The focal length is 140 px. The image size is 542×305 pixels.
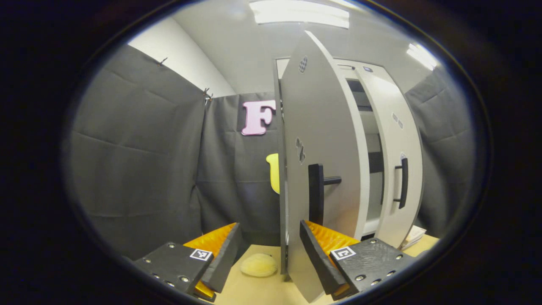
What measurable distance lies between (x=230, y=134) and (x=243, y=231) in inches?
33.79

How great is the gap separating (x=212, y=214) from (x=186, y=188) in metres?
0.29

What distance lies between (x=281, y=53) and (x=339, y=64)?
2.00 meters

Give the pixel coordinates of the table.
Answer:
(263, 290)

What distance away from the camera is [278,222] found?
849mm

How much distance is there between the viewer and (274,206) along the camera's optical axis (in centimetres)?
87.4

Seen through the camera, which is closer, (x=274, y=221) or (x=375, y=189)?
(x=375, y=189)

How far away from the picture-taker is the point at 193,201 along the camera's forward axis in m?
0.83

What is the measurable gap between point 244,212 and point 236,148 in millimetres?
550

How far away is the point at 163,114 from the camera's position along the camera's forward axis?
66.9 cm

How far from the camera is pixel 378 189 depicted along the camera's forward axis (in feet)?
1.81

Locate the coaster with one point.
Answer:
[259, 265]

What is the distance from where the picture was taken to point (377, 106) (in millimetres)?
289

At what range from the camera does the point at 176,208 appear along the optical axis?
0.67m

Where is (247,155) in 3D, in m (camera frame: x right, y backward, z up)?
(-0.168, -0.988, -0.006)

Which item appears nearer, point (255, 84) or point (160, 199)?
point (160, 199)

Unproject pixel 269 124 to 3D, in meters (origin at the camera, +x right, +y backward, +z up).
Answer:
(-0.013, -1.054, 0.273)

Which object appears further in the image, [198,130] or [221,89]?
[221,89]

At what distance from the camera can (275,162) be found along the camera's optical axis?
0.94m
